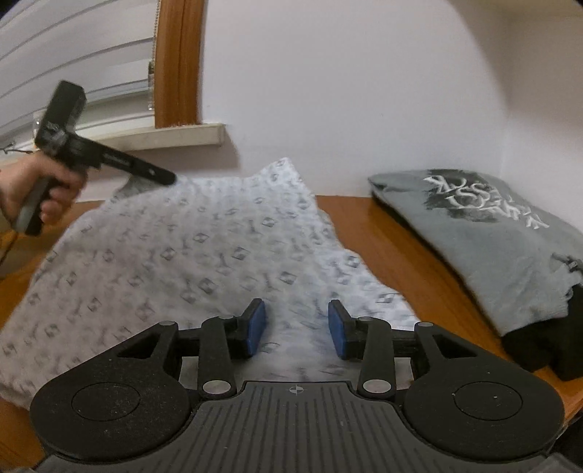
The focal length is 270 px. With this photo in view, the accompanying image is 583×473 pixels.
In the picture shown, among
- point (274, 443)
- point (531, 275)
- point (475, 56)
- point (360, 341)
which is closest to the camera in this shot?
point (274, 443)

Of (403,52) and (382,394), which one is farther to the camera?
(403,52)

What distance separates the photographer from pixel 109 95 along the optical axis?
372 mm

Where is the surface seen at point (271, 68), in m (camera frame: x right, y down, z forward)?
(-0.039, -0.261, 0.335)

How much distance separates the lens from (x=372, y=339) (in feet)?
0.27

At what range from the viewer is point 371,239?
11.18 inches

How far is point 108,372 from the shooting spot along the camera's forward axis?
0.175 ft

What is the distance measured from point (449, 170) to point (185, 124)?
424 millimetres

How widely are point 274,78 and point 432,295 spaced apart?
0.35 m

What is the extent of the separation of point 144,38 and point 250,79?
254 millimetres

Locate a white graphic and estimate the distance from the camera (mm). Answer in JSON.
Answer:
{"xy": [477, 204], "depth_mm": 284}

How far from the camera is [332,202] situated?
0.40 m

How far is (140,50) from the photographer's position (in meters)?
0.34

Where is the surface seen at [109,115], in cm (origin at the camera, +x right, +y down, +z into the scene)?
(-37.7, -26.5, 40.2)

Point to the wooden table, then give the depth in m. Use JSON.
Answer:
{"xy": [412, 255], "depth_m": 0.257}

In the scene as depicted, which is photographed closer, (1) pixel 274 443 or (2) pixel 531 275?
(1) pixel 274 443

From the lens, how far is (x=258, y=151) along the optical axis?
392 millimetres

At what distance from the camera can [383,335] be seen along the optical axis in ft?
0.27

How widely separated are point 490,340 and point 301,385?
0.17 m

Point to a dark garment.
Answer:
(547,338)
